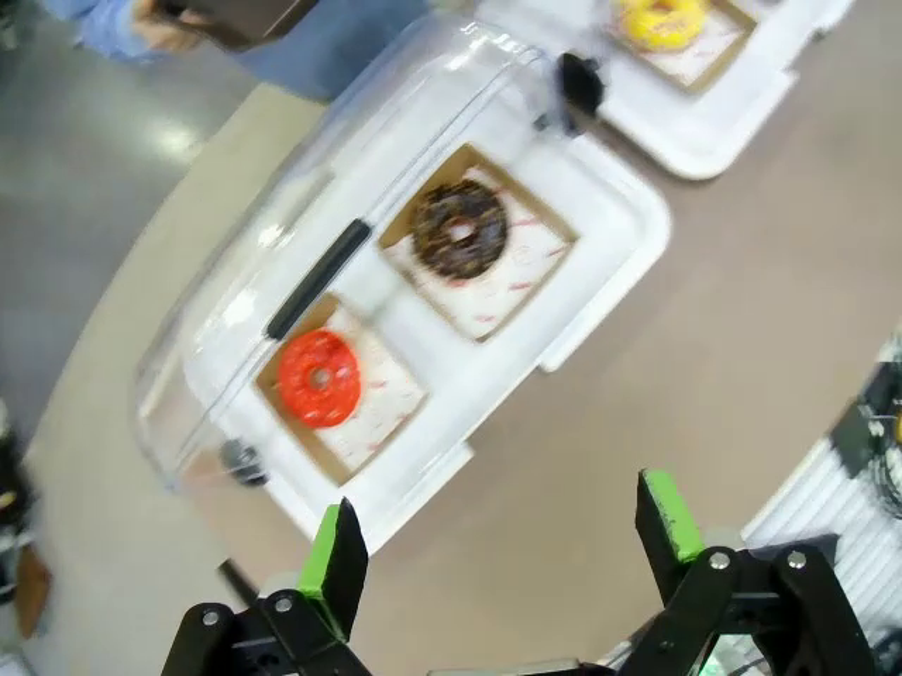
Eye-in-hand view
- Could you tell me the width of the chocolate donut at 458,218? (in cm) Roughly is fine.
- roughly 9 centimetres
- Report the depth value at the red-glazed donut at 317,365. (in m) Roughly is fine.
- The red-glazed donut at 317,365 sits about 0.46 metres away.
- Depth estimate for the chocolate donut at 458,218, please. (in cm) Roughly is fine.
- Roughly 46 centimetres from the viewpoint.
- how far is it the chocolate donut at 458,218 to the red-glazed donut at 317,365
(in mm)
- ~187 millimetres
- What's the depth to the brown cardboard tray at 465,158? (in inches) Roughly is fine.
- Estimated at 18 inches.
